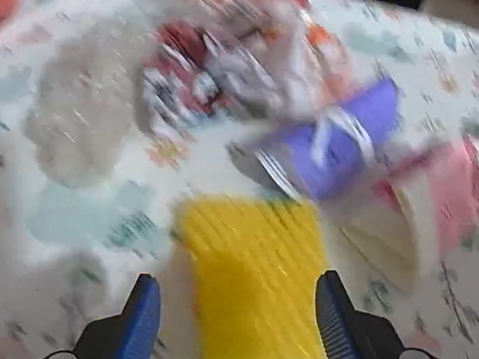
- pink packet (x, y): x=454, y=187
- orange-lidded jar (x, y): No orange-lidded jar in this image.
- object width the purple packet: 4 centimetres.
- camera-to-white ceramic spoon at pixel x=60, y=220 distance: No white ceramic spoon visible.
